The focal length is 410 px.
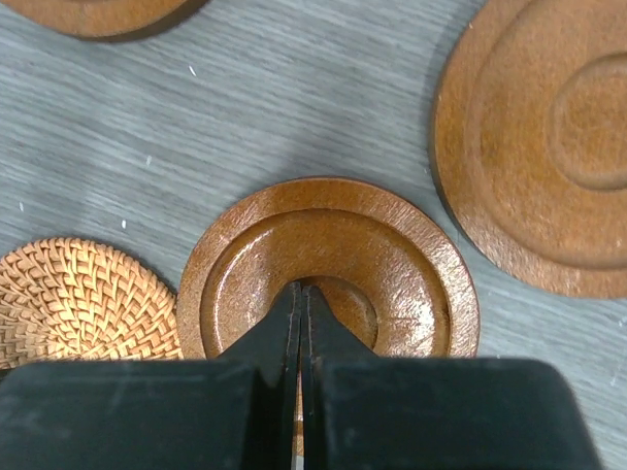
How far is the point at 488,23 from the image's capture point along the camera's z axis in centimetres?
12.1

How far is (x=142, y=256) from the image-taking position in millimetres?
157

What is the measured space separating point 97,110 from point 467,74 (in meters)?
0.128

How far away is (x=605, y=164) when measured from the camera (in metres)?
0.126

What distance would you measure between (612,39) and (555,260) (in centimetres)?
6.7

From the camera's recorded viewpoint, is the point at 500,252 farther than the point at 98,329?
No

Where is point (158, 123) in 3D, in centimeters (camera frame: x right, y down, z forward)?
(-5.6, -4.0, 14.5)

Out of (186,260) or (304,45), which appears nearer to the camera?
(304,45)

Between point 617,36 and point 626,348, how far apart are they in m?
0.107

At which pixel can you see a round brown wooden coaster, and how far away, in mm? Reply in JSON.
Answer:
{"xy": [395, 271], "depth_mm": 142}

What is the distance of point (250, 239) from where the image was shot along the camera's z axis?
0.146 m

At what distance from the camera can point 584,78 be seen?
12.3 centimetres

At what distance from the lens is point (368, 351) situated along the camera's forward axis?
0.086 m

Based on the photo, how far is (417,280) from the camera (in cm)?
14.1

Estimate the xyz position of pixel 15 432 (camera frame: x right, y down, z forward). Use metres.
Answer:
(-0.023, 0.015, 0.031)

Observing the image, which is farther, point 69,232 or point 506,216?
point 69,232

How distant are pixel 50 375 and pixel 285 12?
13.2 cm

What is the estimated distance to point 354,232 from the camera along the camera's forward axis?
0.143 metres
